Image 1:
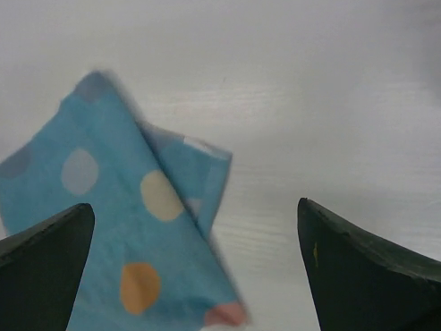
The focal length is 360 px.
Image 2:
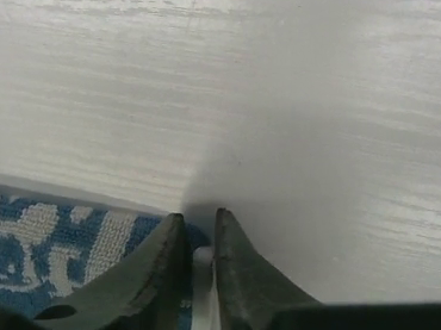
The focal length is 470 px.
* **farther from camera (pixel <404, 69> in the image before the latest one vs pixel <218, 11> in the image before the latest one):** Pixel <218, 11> in the image before the latest one
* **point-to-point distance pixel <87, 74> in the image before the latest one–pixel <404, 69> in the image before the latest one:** 27.9 centimeters
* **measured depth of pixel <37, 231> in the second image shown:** 15.8 centimeters
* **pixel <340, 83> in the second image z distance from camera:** 13.3 centimeters
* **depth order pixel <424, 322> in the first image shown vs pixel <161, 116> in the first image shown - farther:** Pixel <161, 116> in the first image shown
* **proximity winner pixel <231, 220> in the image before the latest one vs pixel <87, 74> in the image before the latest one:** Pixel <231, 220> in the image before the latest one
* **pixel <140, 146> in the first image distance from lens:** 31.9 centimeters
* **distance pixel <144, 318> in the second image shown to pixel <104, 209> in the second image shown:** 9.0 centimeters
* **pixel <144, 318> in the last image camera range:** 7.2 centimeters
